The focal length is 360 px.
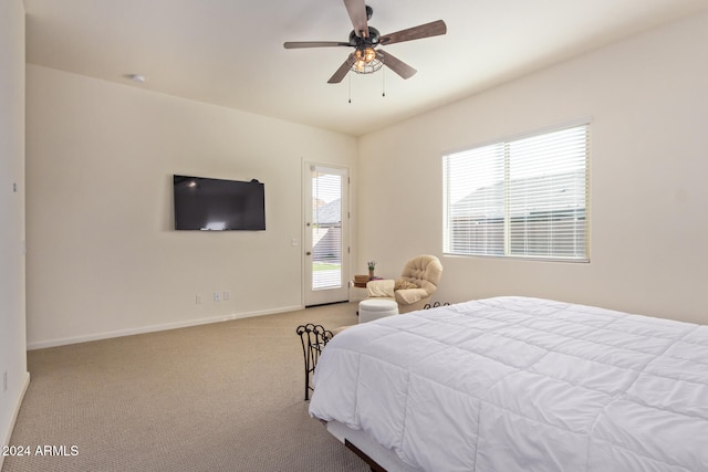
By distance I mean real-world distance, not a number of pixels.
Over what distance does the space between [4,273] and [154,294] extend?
2389 mm

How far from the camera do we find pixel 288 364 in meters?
3.33

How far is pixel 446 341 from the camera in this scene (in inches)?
66.9

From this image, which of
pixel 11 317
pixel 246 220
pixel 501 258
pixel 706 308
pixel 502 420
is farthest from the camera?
pixel 246 220

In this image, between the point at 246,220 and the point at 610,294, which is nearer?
the point at 610,294

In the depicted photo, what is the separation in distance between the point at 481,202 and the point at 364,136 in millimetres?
2639

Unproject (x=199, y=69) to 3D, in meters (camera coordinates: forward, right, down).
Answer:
(3.82, -1.64, -1.78)

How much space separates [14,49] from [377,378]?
3.28 meters

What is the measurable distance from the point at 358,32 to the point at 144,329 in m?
4.06

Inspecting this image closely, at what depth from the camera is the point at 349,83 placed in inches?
164

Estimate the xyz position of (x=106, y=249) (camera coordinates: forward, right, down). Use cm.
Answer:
(413, -285, 15)

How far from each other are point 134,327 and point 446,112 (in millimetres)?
4835

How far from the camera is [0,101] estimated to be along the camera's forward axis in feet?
6.79

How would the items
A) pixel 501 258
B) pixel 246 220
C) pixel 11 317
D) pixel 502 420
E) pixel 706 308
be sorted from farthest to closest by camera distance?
pixel 246 220
pixel 501 258
pixel 706 308
pixel 11 317
pixel 502 420

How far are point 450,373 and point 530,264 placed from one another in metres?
3.07

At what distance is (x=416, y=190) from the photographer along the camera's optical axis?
211 inches

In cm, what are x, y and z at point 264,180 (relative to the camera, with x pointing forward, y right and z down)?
(538, -134, -83)

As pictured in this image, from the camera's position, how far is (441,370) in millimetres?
1404

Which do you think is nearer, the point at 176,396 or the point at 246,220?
the point at 176,396

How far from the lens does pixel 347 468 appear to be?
1869mm

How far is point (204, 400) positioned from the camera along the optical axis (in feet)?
8.59

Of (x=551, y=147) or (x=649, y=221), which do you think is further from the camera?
(x=551, y=147)

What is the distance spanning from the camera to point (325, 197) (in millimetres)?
6066
